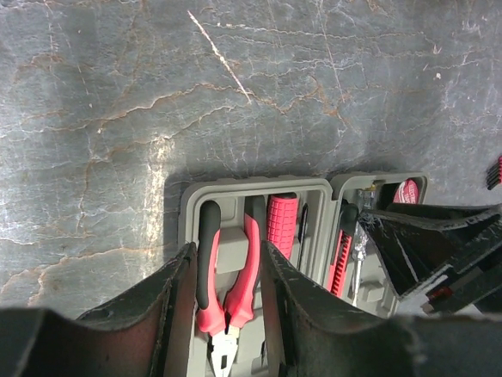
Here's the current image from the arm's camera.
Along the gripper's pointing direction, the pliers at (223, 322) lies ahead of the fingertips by 1.8 cm.
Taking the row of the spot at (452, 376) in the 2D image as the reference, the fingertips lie above it.
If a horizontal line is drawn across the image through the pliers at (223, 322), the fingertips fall above it.
